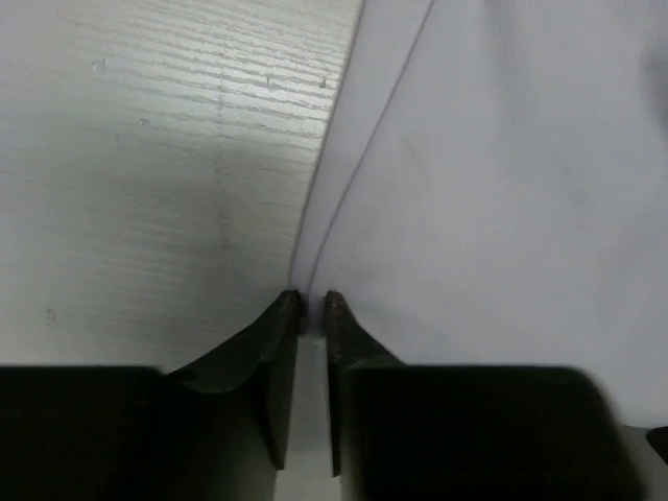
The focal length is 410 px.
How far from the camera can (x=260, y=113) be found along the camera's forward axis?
0.133 m

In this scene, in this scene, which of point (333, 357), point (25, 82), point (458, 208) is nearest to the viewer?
point (333, 357)

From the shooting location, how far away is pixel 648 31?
146 mm

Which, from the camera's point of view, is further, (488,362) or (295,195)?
(488,362)

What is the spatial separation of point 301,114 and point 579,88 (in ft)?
0.333

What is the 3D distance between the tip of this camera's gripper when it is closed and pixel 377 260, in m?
0.028

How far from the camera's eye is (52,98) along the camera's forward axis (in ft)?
0.397

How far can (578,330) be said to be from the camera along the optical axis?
17.3 cm

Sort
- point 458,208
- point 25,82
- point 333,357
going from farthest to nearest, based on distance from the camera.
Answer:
1. point 458,208
2. point 25,82
3. point 333,357

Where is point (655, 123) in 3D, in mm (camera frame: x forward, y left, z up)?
(155, -126, 50)

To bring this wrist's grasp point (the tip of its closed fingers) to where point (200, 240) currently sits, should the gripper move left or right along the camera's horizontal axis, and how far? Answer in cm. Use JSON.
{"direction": "left", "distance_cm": 3.7}

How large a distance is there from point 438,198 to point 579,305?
0.081 m

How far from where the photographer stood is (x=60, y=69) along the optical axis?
0.119m

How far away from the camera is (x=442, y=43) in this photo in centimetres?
13.5

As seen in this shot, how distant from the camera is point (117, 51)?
121mm

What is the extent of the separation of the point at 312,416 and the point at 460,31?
15.1 cm

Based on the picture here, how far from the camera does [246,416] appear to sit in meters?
0.064

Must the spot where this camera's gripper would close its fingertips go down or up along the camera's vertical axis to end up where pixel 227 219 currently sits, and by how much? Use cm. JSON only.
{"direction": "up", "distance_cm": 2.9}

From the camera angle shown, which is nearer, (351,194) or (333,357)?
(333,357)

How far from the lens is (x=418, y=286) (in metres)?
0.156

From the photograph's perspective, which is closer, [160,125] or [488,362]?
[160,125]

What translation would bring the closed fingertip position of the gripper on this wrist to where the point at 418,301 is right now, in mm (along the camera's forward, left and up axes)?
(8, -41, -1)

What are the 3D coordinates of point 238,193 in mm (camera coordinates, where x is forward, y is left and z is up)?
(138, 29, 20)

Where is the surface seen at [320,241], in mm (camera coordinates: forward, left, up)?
(145, 2, 5)

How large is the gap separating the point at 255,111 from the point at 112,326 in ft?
0.290

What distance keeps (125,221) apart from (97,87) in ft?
0.136

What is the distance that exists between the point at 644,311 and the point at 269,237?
164mm
